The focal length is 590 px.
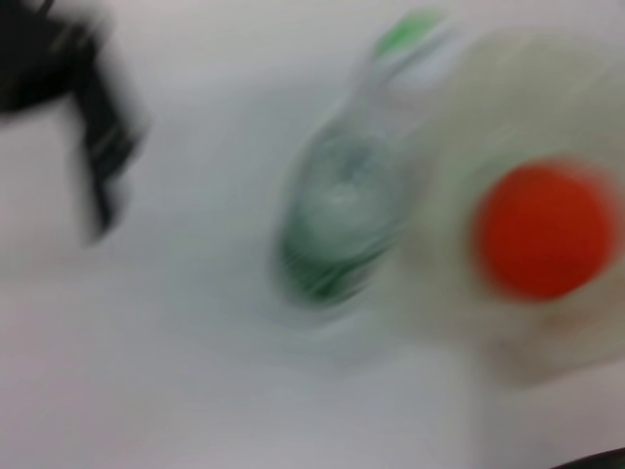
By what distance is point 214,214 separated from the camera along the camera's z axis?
0.354m

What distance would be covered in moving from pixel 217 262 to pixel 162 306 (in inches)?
1.54

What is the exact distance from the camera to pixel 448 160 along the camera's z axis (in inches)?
15.44

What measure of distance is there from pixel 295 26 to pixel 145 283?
21.5 cm

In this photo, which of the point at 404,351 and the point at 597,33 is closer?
the point at 404,351

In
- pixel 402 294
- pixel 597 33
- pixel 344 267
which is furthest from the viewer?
pixel 597 33

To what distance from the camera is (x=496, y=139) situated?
40.2 cm

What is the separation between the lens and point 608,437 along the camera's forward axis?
0.334 m

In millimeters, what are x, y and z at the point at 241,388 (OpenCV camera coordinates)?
(-41, 81, 314)

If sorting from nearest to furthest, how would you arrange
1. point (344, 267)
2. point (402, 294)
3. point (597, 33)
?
point (344, 267)
point (402, 294)
point (597, 33)

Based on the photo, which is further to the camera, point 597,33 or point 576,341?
point 597,33

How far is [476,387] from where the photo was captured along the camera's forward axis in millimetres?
334

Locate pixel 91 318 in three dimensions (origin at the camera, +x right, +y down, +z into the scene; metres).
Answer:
(-0.122, 0.044, 0.319)

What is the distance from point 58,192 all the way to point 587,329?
32.4cm

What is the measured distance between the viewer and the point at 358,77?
41.5cm

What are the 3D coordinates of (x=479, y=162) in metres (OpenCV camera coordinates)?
(0.106, -0.049, 0.393)

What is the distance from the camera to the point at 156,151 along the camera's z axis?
0.366m

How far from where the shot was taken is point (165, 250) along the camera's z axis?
1.117 feet

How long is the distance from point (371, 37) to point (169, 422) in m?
0.295

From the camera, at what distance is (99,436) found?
0.965 ft

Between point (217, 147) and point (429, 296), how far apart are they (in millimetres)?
161

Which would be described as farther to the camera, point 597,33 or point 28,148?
point 597,33

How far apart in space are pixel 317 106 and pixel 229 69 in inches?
2.56
